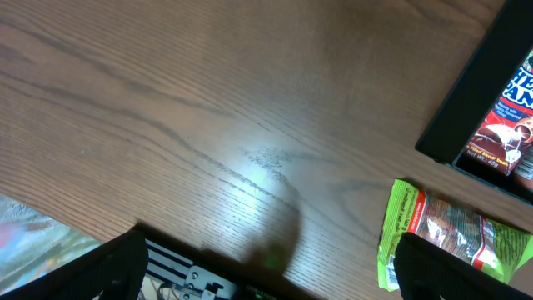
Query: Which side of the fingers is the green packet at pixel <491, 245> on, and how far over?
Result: 24.3cm to the right
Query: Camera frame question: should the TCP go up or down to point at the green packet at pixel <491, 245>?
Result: down
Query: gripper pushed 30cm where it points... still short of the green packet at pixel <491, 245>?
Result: no
